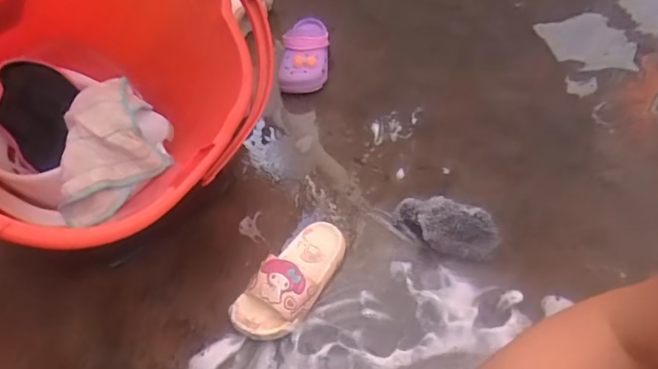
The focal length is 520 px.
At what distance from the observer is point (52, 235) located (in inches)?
19.69

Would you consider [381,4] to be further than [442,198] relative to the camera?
Yes

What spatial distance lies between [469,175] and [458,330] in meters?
0.23

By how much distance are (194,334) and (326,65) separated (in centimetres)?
49.1

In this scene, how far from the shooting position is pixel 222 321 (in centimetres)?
66.7

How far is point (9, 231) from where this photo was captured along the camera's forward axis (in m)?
0.47

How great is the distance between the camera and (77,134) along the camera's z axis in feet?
2.05

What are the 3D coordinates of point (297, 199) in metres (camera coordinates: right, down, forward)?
(-0.046, 0.022, 0.759)

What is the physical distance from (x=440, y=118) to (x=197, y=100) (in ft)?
1.35

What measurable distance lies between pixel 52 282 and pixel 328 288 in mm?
371

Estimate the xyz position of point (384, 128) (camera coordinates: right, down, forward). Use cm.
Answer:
(8.9, -8.9, 83.6)

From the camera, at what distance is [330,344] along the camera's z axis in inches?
25.05

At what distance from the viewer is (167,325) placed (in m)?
0.67

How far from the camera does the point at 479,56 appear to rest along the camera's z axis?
0.89 metres

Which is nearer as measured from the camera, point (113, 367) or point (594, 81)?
point (113, 367)

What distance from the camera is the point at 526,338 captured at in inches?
13.96

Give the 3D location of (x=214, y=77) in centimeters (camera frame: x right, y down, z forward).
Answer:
(-18.7, -17.6, 85.3)

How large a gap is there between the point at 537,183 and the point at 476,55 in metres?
0.28

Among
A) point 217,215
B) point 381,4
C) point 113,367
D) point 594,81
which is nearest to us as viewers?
point 113,367

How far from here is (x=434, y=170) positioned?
777 mm

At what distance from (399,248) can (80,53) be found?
0.58 m

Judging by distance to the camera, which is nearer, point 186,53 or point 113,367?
point 113,367

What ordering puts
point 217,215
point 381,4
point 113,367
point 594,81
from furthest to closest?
point 381,4 → point 594,81 → point 217,215 → point 113,367
